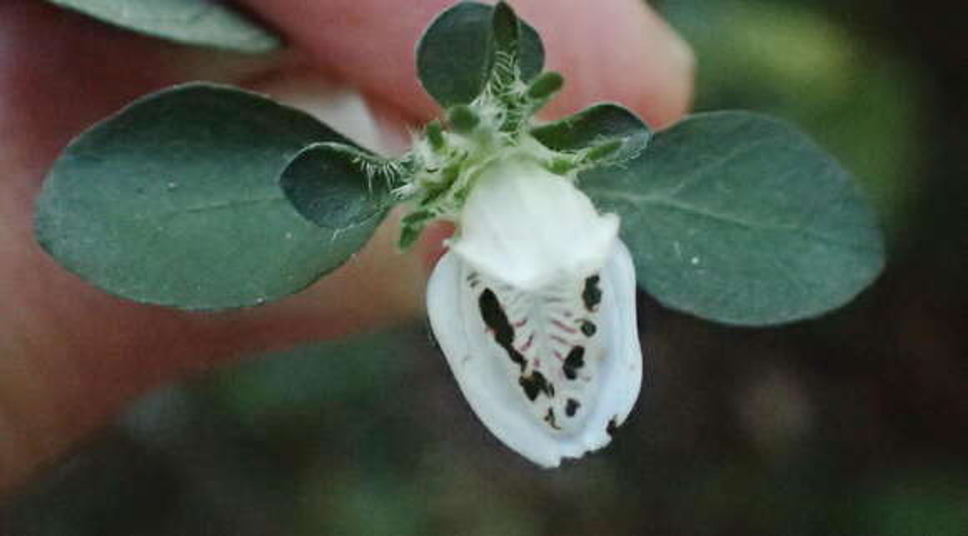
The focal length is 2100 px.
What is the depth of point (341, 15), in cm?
15.9
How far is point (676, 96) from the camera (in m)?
0.177
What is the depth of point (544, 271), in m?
0.119
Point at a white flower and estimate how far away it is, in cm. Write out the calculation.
Position in the image: (538, 314)
Edge pixels: (508, 161), (568, 455)
Apparent size = sqrt((568 - 508)**2 + (455 - 161)**2) = 300 px
Actual size ~ 1.8 cm
Depth = focal length * actual size / apparent size = 2100 * 1.8 / 300 = 12.6 cm
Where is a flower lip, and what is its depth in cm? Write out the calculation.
Position in the image: (513, 373)
Edge pixels: (428, 311), (633, 404)
Apparent size = sqrt((633 - 428)**2 + (404 - 311)**2) = 225 px
Actual size ~ 1.3 cm
Depth = focal length * actual size / apparent size = 2100 * 1.3 / 225 = 12.1 cm
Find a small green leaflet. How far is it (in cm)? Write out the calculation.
Position in the image: (192, 201)
Edge pixels: (42, 197), (383, 214)
Apparent size = sqrt((383 - 42)**2 + (214 - 197)**2) = 341 px
Actual size ~ 2.2 cm
Depth = focal length * actual size / apparent size = 2100 * 2.2 / 341 = 13.5 cm
